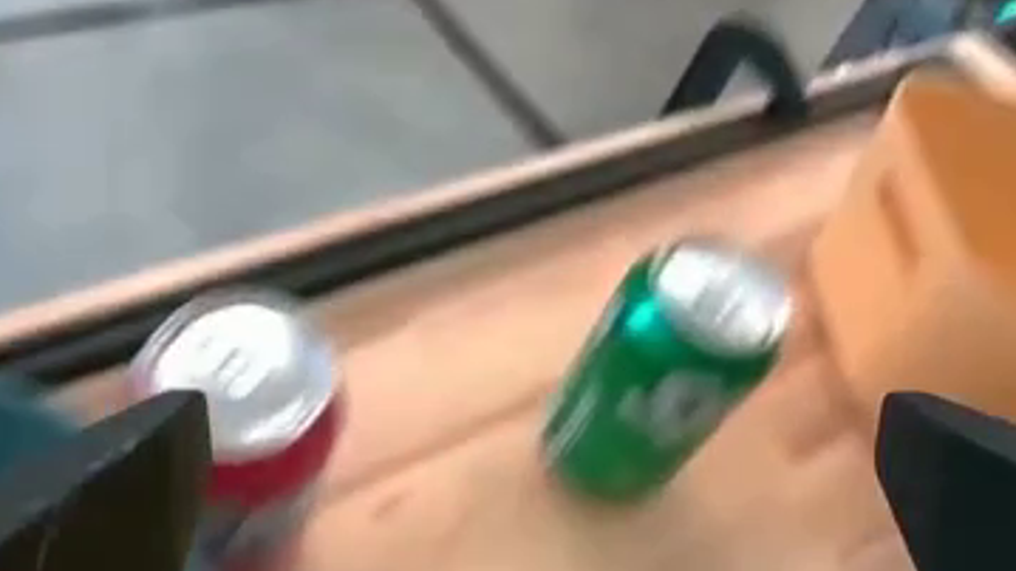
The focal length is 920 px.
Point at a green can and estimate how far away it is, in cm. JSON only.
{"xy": [683, 343], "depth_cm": 33.1}
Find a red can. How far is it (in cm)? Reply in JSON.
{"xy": [244, 351], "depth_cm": 26.9}
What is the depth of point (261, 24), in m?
1.964
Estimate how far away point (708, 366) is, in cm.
33.1
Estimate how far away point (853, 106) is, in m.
0.685
